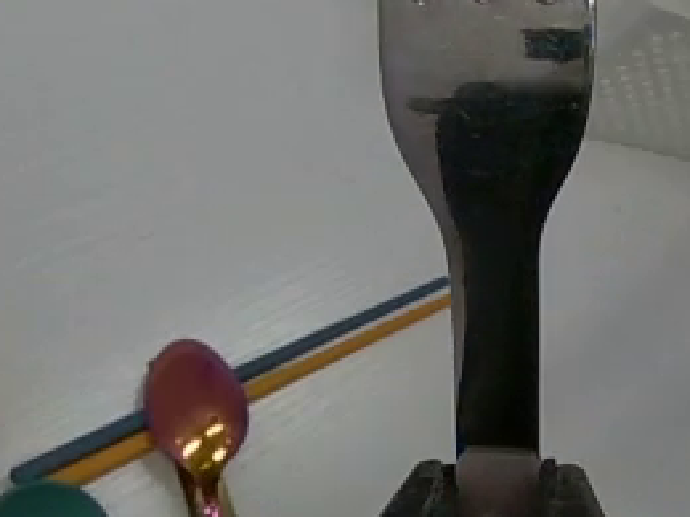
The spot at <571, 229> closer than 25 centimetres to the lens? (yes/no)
No.
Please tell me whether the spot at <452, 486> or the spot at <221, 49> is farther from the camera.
spot at <221, 49>
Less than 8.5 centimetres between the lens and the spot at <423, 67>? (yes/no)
No.
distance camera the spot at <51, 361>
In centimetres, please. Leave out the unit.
37.5
